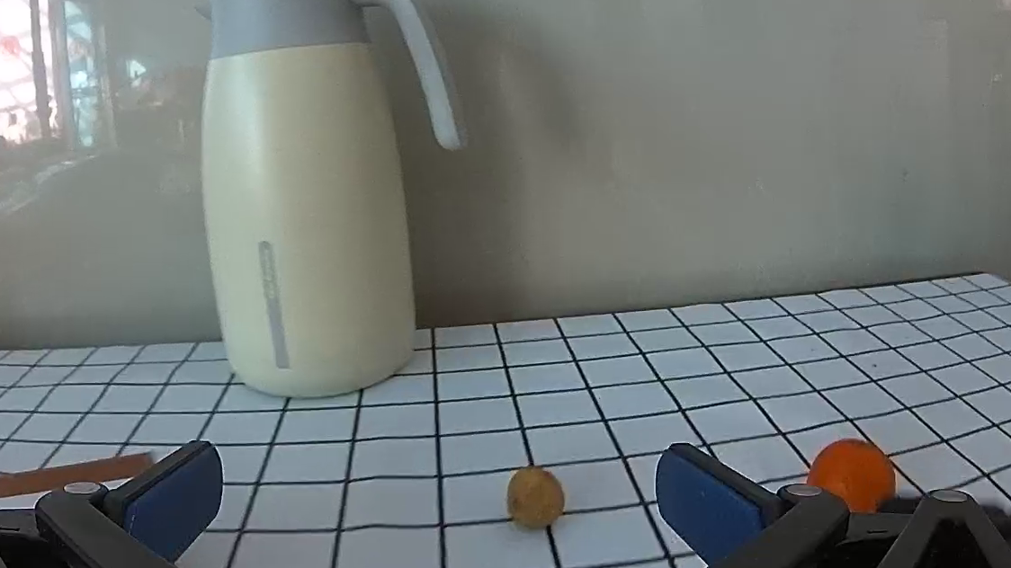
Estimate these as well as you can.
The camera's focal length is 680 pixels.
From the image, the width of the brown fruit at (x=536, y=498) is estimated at 27mm.
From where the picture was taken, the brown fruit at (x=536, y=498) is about 285mm away.
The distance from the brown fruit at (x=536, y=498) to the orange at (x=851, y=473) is 145mm.
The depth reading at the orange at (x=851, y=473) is 252mm.
